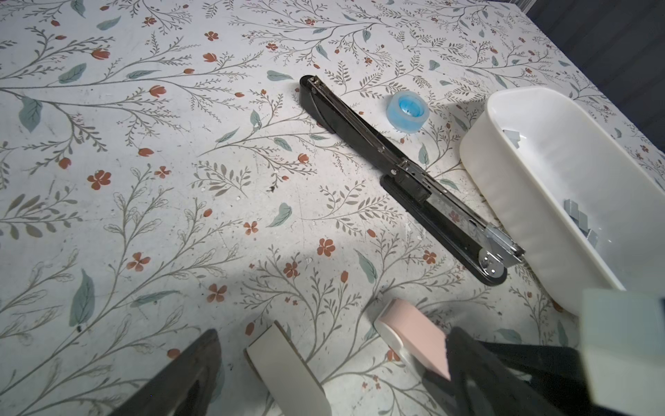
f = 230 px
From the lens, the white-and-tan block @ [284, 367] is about 141 mm away.
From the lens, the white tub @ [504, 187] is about 246 mm away.
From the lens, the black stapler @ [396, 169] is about 238 mm away.
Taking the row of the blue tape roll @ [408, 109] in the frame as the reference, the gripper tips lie below it.
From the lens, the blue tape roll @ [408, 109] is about 310 mm away.
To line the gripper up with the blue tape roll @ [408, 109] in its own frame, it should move 104 mm to the right and 58 mm up.
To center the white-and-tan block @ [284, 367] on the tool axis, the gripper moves 28 mm to the left and 56 mm down.
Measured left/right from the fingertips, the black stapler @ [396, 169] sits 67 mm to the right.
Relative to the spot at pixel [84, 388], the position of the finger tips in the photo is higher.
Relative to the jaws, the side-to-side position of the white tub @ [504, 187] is 184 mm to the right.
